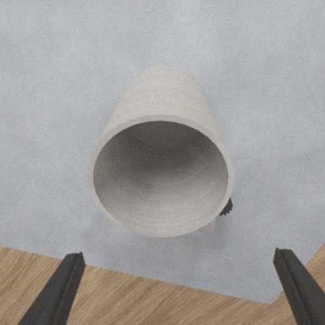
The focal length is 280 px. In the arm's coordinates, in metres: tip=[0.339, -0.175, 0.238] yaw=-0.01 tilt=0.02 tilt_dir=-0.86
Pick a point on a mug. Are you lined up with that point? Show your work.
Mug: pixel (162, 158)
Where the gripper would land: (174, 118)
Gap right in the image ≈ -0.011 m
Gap up in the image ≈ -0.028 m
Image right, in the arm's axes = (cos(yaw), sin(yaw)) = (cos(-0.01), sin(-0.01)) = (1.000, -0.010)
Image up, in the arm's axes = (-sin(yaw), cos(yaw)) = (0.010, 1.000)
Move = gap right · image right + gap up · image up = -0.011 · (1.000, -0.010) + (-0.028) · (0.010, 1.000) = (-0.011, -0.028) m
New position = tip + move = (0.339, -0.175) + (-0.011, -0.028) = (0.328, -0.203) m
Length of the move = √((-0.011)² + (-0.028)²) = 0.030 m
Lined up (within 0.02 m)? 0.030 ≥ 0.02, so no
